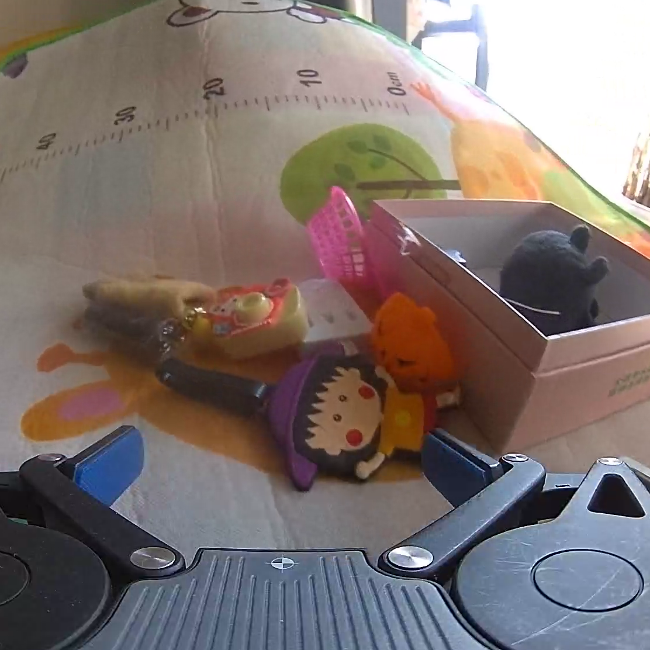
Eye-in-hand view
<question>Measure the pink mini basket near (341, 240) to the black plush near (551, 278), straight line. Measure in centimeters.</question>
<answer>approx 15.2 cm</answer>
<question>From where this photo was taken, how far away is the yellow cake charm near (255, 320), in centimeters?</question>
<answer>Estimated at 24.6 cm.</answer>
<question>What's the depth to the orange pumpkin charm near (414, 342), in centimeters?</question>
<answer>Around 21.8 cm.</answer>
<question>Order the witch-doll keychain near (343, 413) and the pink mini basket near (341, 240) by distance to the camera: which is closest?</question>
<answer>The witch-doll keychain is closest.</answer>
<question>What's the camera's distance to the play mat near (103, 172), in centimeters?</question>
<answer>It's roughly 38.3 cm from the lens.</answer>
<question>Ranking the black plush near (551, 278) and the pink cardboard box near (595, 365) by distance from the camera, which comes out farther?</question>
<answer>That's the black plush.</answer>
